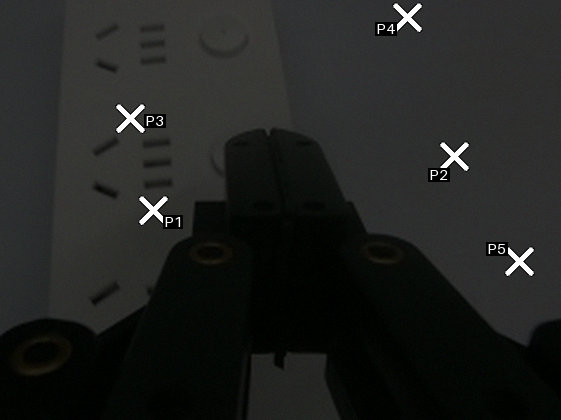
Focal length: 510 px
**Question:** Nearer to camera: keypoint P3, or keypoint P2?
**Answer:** Keypoint P3.

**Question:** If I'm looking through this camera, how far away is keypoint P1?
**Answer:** Approximately 5.4 inches.

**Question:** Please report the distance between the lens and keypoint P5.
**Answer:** Approximately 6.6 inches.

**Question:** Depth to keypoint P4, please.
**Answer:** Approximately 8.1 inches.

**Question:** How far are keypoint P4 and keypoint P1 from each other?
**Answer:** Approximately 5.2 inches.

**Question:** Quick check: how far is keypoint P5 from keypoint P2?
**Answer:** Approximately 1.6 inches.

